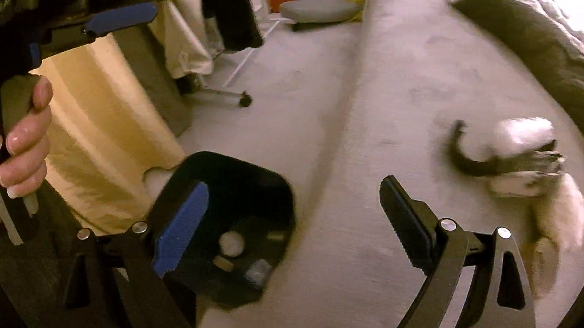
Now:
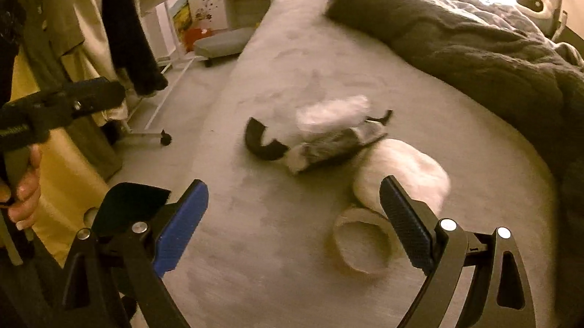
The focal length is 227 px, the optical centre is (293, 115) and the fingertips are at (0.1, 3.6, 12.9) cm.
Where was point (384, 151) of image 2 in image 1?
[568, 186]
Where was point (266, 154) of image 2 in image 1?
[476, 169]
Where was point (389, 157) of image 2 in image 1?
[571, 193]
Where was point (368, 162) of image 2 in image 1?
[558, 194]
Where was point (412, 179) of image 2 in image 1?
[579, 215]
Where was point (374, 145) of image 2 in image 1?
[559, 176]
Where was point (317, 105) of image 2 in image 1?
[517, 123]
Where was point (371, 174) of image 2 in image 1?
[561, 207]
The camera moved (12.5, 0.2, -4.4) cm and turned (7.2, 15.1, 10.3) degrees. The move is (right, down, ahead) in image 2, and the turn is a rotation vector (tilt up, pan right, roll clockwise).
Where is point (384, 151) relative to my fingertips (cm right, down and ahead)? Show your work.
Same point in image 1: (568, 186)
Lens distortion: too large to triangulate
Depth ~ 14.9 cm
Right of the camera ~ 6.5 cm
Down from the camera ~ 2.6 cm
Offset = (right, down, depth) - fingertips = (6.5, 2.6, 14.9) - (0.1, 3.6, 12.9) = (6.4, -1.0, 2.0) cm
Is that point where the fingertips would close? no
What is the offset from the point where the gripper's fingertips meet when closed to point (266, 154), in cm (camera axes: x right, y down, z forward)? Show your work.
Same point in image 1: (476, 169)
Lens distortion: too large to triangulate
Depth ~ 19.0 cm
Right of the camera = (x - centre x) * depth / focal length = (266 - 293) * 19.0 / 227 = -2.3 cm
Down from the camera = (y - centre y) * depth / focal length = (154 - 115) * 19.0 / 227 = 3.3 cm
Offset = (right, down, depth) - fingertips = (-2.3, 3.3, 19.0) - (0.1, 3.6, 12.9) = (-2.4, -0.3, 6.1) cm
Is that point where the fingertips would close? no
